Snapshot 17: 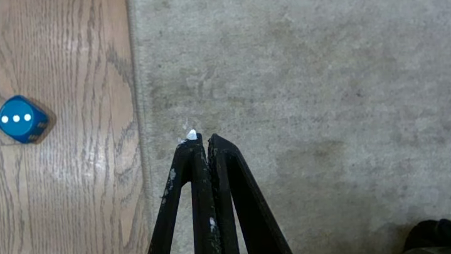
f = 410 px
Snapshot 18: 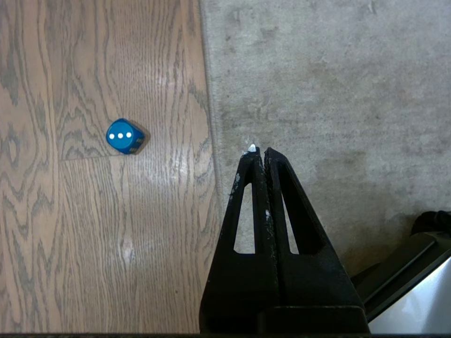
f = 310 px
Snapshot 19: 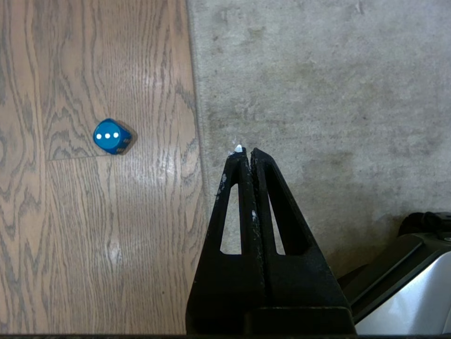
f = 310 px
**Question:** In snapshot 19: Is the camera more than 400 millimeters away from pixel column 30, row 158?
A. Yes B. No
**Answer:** A. Yes

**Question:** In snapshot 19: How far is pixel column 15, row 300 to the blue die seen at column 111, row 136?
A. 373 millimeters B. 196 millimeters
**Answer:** A. 373 millimeters

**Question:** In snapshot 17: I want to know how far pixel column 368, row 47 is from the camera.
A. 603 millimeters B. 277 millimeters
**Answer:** A. 603 millimeters

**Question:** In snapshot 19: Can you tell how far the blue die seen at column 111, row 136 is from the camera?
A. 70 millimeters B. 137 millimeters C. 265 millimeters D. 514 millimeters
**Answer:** D. 514 millimeters

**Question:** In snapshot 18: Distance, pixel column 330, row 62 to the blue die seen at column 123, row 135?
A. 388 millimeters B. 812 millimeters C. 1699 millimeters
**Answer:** A. 388 millimeters

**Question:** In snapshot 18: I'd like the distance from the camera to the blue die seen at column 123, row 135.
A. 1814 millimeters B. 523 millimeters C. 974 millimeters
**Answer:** B. 523 millimeters

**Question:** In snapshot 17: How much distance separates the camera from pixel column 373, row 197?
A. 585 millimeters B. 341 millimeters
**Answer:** A. 585 millimeters

